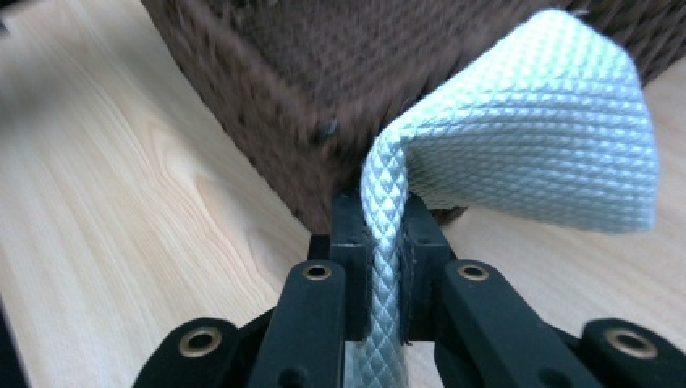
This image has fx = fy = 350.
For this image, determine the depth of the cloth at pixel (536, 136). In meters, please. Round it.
About 0.09 meters from the camera.
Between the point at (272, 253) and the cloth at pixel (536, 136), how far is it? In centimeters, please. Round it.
Somewhere around 15 centimeters.
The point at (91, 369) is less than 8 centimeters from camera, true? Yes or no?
No
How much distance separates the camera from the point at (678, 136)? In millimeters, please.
Looks like 208 millimeters.
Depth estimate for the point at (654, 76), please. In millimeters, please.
I'd say 227 millimeters.
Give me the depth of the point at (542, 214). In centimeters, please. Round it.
Depth: 10 centimeters.
